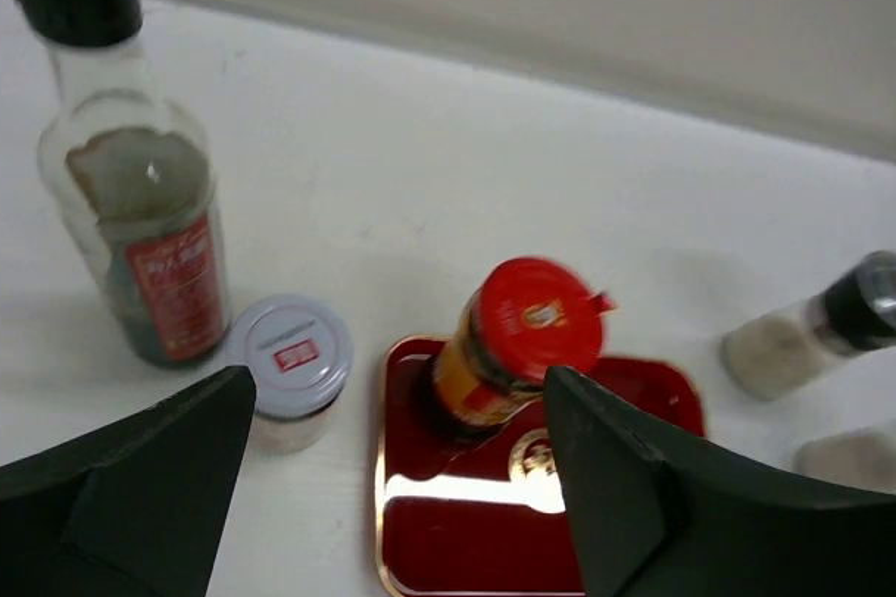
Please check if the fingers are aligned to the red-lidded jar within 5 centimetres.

no

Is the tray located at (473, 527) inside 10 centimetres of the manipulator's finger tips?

no

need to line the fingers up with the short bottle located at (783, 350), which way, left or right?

right

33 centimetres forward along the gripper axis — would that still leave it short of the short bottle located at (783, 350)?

no

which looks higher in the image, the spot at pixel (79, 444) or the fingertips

the fingertips

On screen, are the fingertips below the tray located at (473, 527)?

no

